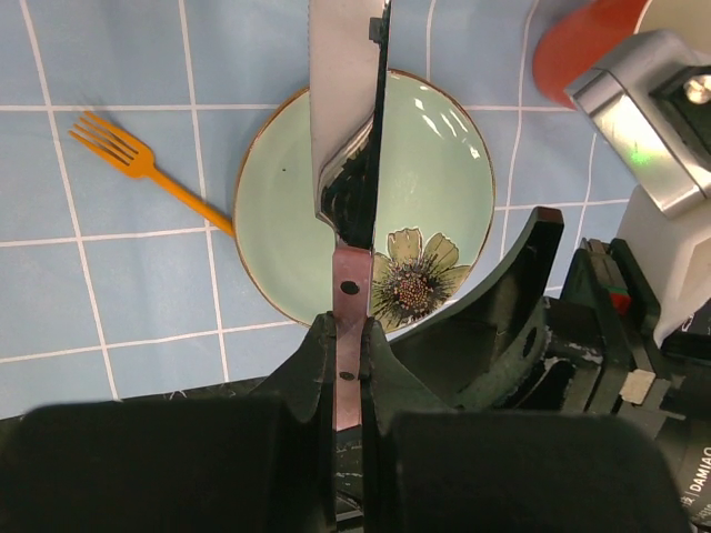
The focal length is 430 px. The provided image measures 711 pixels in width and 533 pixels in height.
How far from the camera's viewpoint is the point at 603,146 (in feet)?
1.262

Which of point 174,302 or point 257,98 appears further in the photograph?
point 174,302

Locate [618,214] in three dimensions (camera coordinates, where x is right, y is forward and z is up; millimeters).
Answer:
(252, 415, 54)

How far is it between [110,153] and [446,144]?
0.760 ft

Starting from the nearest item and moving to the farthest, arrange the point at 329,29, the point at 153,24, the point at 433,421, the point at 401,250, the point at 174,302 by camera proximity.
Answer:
1. the point at 433,421
2. the point at 329,29
3. the point at 153,24
4. the point at 174,302
5. the point at 401,250

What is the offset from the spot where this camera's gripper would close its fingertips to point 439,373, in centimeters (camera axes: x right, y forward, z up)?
(3.9, 4.4, -2.7)

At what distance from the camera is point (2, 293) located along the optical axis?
0.283 m

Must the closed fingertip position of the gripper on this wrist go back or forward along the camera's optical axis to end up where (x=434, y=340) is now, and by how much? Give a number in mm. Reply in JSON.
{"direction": "forward", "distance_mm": 38}

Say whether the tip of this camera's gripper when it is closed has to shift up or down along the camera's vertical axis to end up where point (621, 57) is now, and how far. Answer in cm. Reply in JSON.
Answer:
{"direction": "up", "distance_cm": 7.5}

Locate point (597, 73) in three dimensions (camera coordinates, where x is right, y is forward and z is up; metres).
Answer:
(0.065, 0.115, 0.053)

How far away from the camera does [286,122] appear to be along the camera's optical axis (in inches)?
11.14

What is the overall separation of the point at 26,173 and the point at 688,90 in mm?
328

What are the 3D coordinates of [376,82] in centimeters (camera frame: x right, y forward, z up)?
(0.4, 8.7, 3.8)

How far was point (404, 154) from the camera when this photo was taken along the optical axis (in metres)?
0.325

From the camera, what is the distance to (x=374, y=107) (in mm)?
91

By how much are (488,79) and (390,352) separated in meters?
0.294

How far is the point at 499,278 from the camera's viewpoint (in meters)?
0.171

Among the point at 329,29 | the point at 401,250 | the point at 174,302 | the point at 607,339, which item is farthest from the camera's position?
the point at 401,250

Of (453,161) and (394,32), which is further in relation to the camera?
(453,161)

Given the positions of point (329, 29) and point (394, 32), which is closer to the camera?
point (329, 29)

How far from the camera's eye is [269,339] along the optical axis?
351 mm

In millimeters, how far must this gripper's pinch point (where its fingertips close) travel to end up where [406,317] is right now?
213

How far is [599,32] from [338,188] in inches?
10.50

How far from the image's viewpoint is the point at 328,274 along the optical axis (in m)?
0.337

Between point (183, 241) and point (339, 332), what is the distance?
0.673ft

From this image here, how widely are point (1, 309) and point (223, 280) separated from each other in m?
0.144

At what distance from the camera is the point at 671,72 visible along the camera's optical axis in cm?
10.4
